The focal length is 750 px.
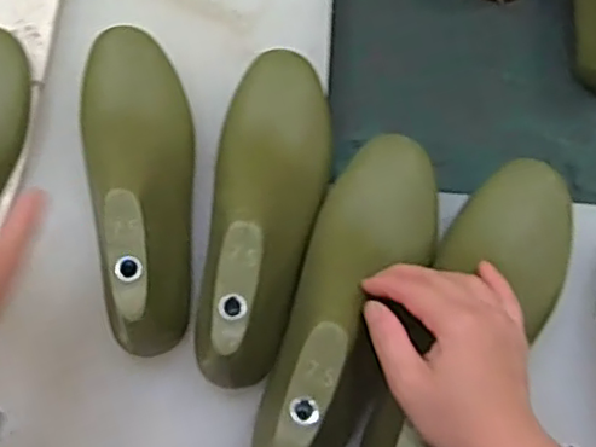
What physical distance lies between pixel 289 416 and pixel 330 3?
0.354m

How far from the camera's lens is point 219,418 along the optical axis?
0.505m

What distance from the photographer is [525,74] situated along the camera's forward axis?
66.3 cm

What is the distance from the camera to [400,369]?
0.416 meters

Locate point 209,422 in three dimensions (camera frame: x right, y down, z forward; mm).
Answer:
(-60, 132, 504)

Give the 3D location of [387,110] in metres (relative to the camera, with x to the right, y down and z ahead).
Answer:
(0.073, -0.094, 0.633)

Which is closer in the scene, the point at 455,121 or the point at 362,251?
the point at 362,251

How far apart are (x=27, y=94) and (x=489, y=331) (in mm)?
376

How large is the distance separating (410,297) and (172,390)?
0.595ft

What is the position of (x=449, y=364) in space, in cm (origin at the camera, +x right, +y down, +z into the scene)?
(7.7, 7.3, 40.5)

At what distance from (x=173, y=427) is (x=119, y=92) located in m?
0.236

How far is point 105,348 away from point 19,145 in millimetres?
169

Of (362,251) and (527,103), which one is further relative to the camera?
(527,103)

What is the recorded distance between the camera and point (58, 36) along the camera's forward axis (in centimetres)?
59.3

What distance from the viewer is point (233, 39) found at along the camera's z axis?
0.604 meters

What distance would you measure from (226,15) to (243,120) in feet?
0.411

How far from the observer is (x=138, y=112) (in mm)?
525

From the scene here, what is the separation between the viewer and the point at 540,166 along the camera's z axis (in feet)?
1.732

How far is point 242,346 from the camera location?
45.3cm

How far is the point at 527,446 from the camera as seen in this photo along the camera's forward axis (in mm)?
399
